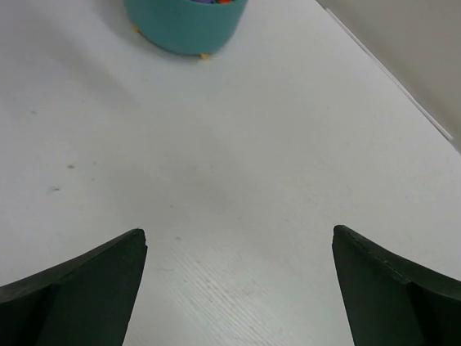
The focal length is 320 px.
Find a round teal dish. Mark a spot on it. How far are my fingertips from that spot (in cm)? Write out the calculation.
Where the fingertips would meet: at (238, 233), depth ≈ 14.9 cm
Round teal dish: at (181, 25), depth ≈ 35.7 cm
Forward = object depth - fingertip depth = 35.7 - 14.9 = 20.8 cm
Right of the fingertips ≈ -7.1 cm
Down from the fingertips ≈ -20.4 cm
Total distance = √(forward² + right² + down²) = √(20.8² + (-7.1)² + (-20.4)²) = 30.0 cm
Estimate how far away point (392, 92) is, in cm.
54.5
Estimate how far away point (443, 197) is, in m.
0.50
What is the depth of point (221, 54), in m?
0.44
